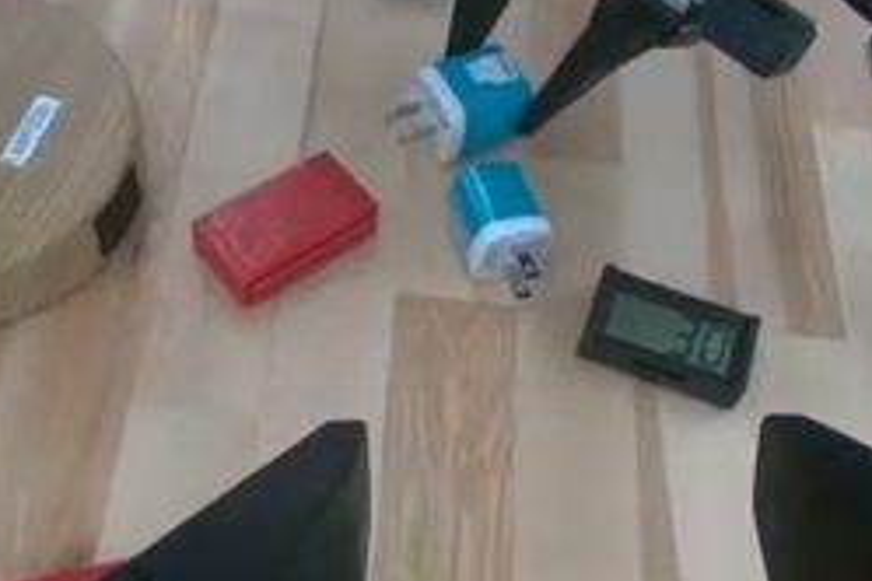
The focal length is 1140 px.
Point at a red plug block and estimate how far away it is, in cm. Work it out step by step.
Pixel: (299, 222)
Endpoints: (213, 271), (358, 184)
Size in pixels = √((358 − 213)² + (271 − 184)²) = 169 px
True size ≈ 6.5 cm
Distance from the camera = focal length × true size ÷ size in pixels = 1140 × 6.5 ÷ 169 = 43.8 cm
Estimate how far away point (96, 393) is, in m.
0.394
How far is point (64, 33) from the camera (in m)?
0.438
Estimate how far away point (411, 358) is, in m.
0.420
